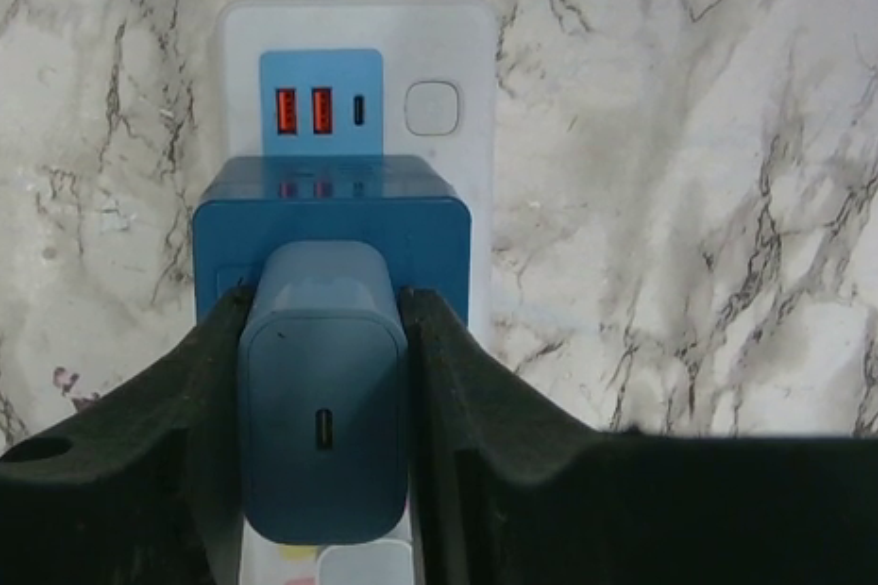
### Relative to my gripper, is the white power strip near x=435, y=44 on the left or the right?
right

### What's the depth of the grey charger plug near x=321, y=342 in this frame? In inches, please. Leave out the unit.
4.3

